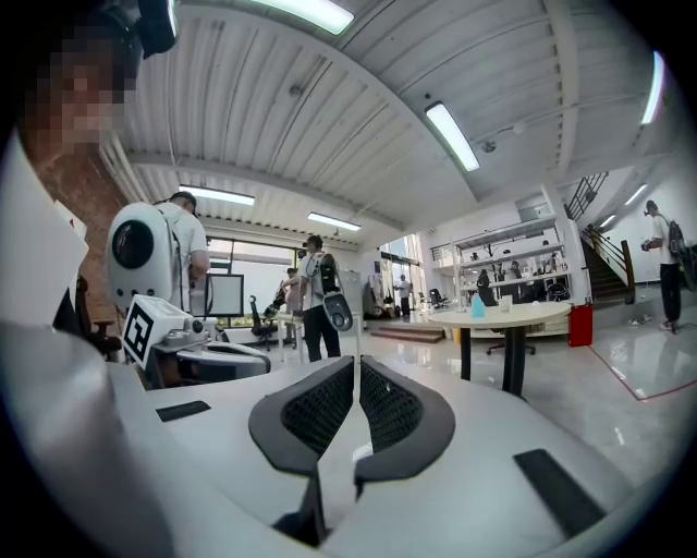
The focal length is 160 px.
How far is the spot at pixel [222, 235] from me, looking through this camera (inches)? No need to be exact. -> ~129 inches
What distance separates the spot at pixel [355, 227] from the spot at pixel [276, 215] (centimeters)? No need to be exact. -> ~182 centimeters
